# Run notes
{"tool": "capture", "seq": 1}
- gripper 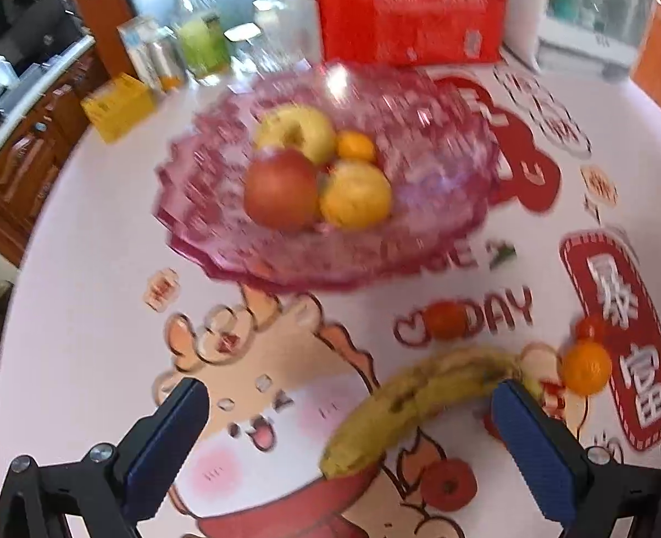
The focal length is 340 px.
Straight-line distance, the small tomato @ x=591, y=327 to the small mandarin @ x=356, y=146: 25.2 cm.
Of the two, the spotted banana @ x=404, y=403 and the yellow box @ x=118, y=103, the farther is the yellow box.
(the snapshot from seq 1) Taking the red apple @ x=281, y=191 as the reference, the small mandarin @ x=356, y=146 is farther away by 6.2 cm.
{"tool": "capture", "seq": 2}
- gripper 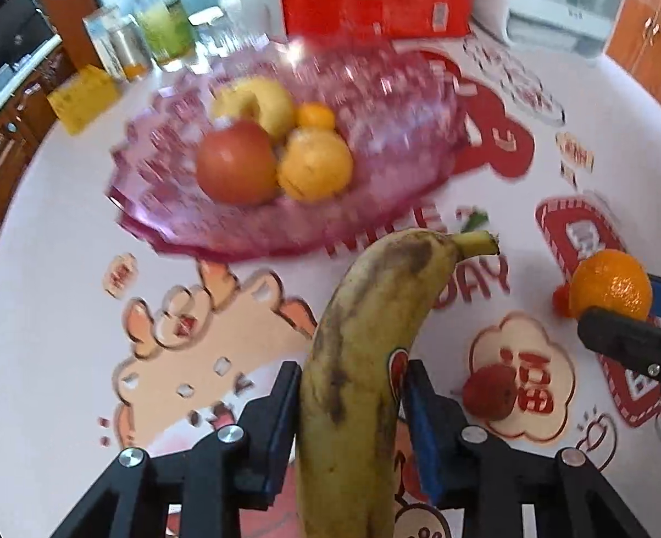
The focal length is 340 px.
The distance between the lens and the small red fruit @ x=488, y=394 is 16.1 cm.
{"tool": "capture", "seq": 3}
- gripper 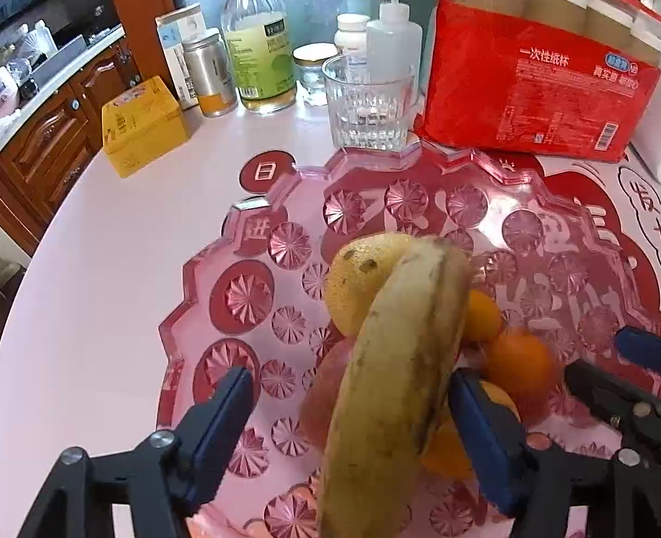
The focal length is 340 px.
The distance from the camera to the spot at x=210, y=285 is 17.7 cm.
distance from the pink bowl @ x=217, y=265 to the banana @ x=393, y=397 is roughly 12.7 cm
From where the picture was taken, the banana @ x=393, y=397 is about 9.4 cm away.
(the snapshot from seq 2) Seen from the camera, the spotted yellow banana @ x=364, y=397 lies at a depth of 9.2 cm.
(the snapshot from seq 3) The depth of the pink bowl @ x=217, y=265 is 18.2 cm.
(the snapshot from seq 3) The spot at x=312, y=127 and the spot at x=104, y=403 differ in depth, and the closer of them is the spot at x=104, y=403.
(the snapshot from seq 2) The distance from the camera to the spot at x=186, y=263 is 24.9 cm.
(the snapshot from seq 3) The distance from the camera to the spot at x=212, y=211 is 29.6 cm.
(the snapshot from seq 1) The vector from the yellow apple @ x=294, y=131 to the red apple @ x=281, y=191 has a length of 7.5 cm.
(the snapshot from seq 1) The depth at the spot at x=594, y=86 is 40.4 cm.
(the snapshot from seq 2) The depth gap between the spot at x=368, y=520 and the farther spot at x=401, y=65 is 18.4 cm.
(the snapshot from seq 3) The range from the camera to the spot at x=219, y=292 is 18.0 cm.
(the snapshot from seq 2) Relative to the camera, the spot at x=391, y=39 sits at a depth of 39.6 cm.
